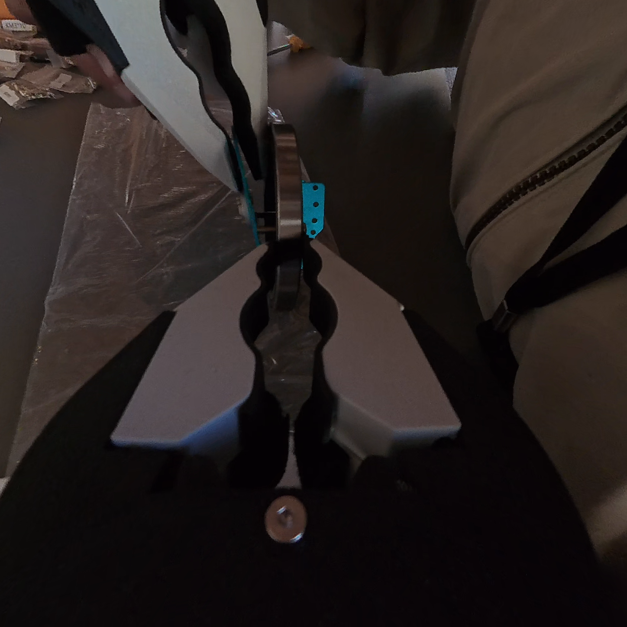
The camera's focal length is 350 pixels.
From the camera's viewpoint, the farther of the spot at pixel (408, 172) and the blue perforated bracket at (314, 209) is the spot at pixel (408, 172).
Of the two, the thin blue plate at (238, 153) and the spot at pixel (294, 582), the one nearest the camera is the spot at pixel (294, 582).
Of the spot at pixel (4, 364) and the spot at pixel (124, 205), the camera is closer to the spot at pixel (4, 364).
The camera sees the spot at pixel (183, 269) at a depth of 8.3 inches.
Measured from the camera, the farther of the spot at pixel (181, 12) and the spot at pixel (502, 131) is the spot at pixel (502, 131).
